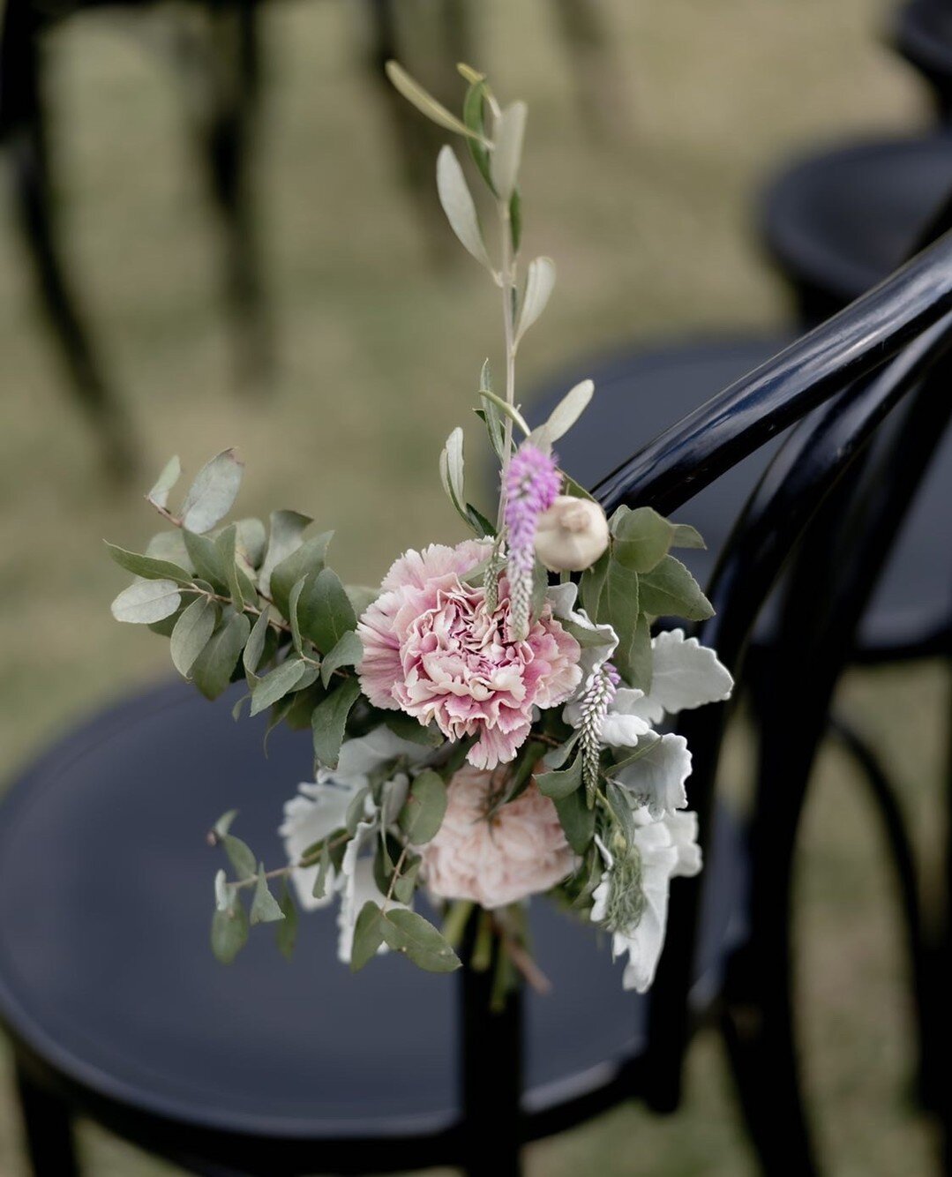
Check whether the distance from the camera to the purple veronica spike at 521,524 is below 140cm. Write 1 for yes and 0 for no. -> 1
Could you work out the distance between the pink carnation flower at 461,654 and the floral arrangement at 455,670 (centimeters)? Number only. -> 0.7
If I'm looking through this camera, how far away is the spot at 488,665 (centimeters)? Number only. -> 78.2
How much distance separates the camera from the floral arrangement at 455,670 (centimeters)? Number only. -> 78.1
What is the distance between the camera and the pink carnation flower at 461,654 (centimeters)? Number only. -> 78.4
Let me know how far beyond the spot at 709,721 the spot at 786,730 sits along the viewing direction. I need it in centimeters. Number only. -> 14.3
